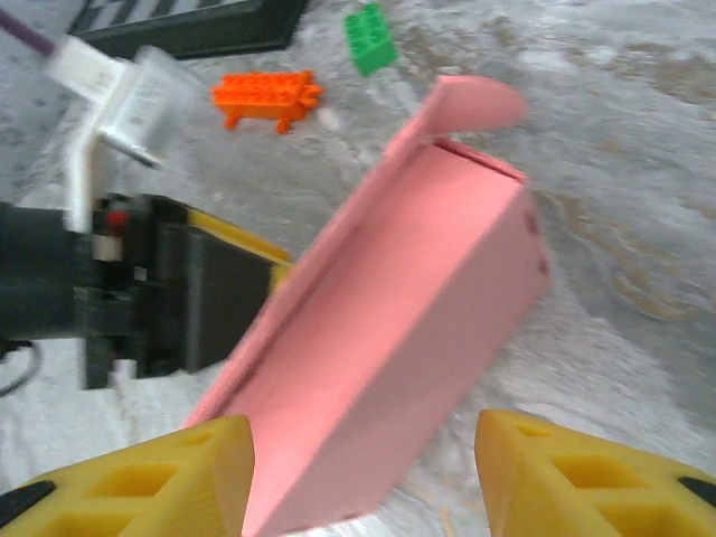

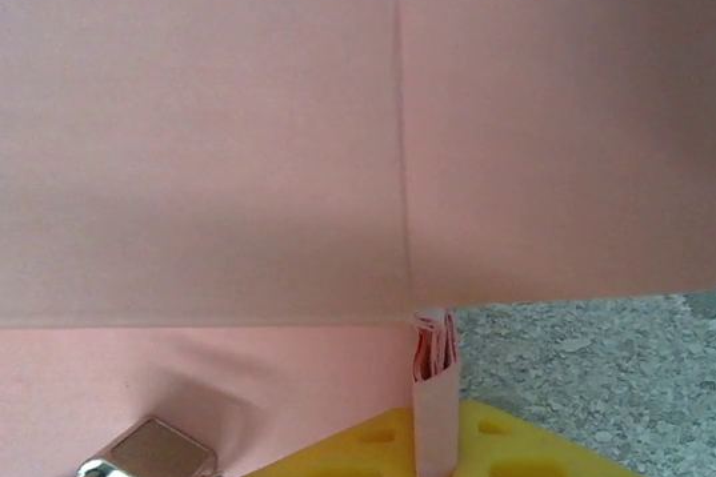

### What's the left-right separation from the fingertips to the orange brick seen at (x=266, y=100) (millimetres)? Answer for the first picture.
75 left

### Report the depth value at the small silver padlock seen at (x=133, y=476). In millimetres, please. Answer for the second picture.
94

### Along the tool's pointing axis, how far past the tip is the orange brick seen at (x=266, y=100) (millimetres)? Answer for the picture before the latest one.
308

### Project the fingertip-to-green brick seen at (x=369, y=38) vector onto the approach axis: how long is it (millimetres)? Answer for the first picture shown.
297

